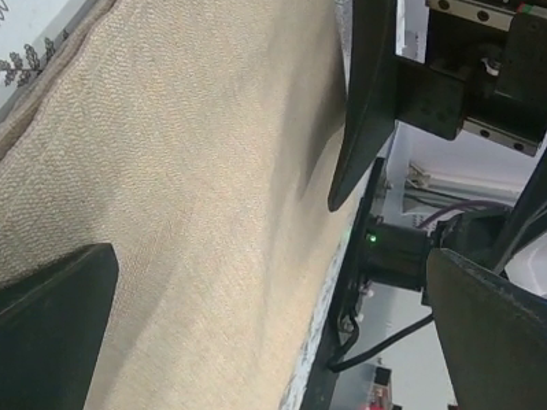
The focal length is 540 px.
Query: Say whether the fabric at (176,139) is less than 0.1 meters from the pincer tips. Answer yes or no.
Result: Yes.
